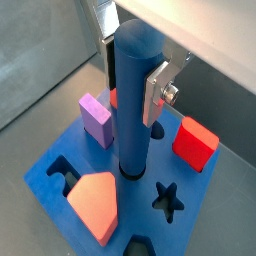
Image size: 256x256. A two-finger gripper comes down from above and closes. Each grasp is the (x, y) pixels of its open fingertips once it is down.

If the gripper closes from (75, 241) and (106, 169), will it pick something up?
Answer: Yes

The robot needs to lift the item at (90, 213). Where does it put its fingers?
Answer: [[67, 225], [125, 192]]

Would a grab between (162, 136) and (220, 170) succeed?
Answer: Yes

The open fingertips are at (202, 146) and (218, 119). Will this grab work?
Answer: No

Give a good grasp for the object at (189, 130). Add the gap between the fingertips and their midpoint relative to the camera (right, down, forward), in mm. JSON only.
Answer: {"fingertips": [[170, 123], [216, 176]], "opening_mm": 89, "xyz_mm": [103, 23, 241]}

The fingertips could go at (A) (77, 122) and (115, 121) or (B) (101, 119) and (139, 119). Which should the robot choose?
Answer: A

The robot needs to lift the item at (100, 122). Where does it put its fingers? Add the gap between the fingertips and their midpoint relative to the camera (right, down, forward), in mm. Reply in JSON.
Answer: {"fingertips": [[77, 109], [118, 141]], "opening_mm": 87, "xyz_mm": [-46, -4, 256]}

